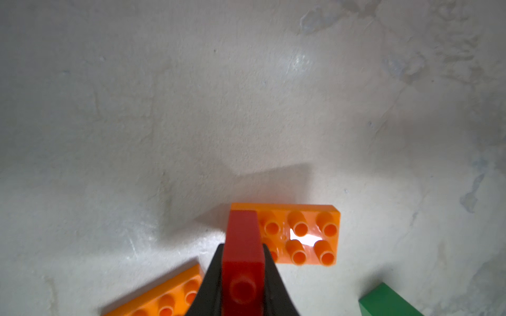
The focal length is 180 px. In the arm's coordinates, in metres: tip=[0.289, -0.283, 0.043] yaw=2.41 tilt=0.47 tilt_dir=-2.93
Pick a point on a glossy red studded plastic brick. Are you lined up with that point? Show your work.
Glossy red studded plastic brick: at (243, 232)
Where the gripper would land: (234, 230)
Error right in the image ≈ -0.004 m
Error up in the image ≈ 0.018 m
Image right, in the arm's axes = (cos(yaw), sin(yaw)) = (cos(2.41), sin(2.41)) = (-0.744, 0.668)
Image up, in the arm's axes = (-sin(yaw), cos(yaw)) = (-0.668, -0.744)
Move = error right * image right + error up * image up = -0.004 * (-0.744, 0.668) + 0.018 * (-0.668, -0.744) = (-0.009, -0.016) m
New position = tip + move = (0.289, -0.283) + (-0.009, -0.016) = (0.280, -0.299) m
Length of the move = sqrt((-0.009)^2 + (-0.016)^2) = 0.018 m
Lined up (within 0.02 m)? 0.018 < 0.02, so yes
